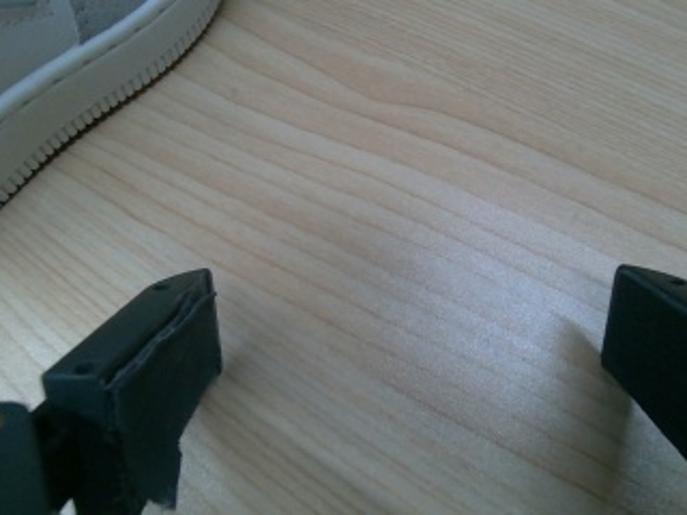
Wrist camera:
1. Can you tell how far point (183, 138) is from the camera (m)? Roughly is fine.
0.13 metres
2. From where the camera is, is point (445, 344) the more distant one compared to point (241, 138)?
nope
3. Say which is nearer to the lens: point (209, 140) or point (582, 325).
point (582, 325)
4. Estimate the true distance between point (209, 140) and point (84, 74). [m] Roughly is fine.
0.03 metres
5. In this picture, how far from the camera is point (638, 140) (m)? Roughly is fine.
0.13 metres
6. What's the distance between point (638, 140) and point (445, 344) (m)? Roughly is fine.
0.08 metres
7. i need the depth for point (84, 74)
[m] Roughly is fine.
0.12 metres
